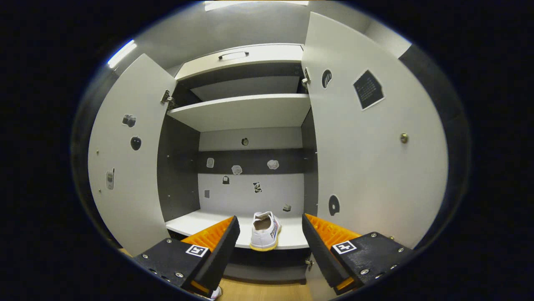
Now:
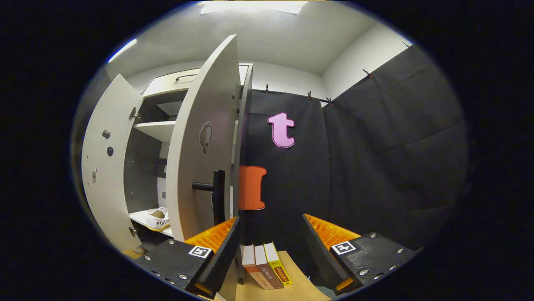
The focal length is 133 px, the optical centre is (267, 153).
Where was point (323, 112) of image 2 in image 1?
hidden
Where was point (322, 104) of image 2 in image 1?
hidden
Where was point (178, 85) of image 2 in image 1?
[225, 61]
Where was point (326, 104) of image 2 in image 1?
hidden
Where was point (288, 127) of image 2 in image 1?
hidden
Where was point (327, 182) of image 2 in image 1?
hidden
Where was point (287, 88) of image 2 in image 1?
hidden
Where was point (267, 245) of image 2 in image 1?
hidden
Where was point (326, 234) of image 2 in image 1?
on the gripper
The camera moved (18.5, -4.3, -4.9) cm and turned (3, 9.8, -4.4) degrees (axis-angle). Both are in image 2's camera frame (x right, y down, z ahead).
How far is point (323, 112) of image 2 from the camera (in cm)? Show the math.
In image 1: hidden, so can't triangulate
Depth by eye ~ 97.9 cm
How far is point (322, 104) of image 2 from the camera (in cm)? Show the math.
In image 1: hidden, so can't triangulate
Depth by eye ~ 101.7 cm
